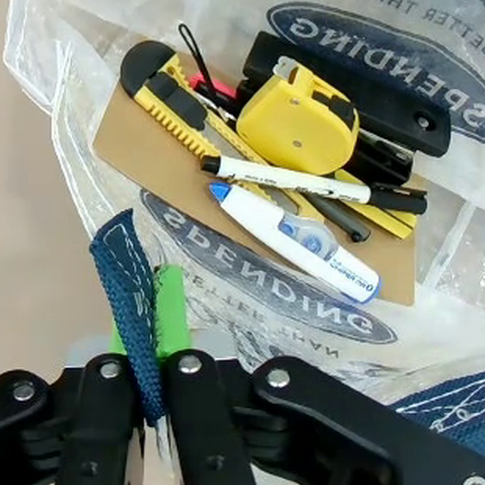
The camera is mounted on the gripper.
- the marker seen at (301, 240) width (real): 17 millimeters
- the marker seen at (301, 240) depth value: 215 millimeters
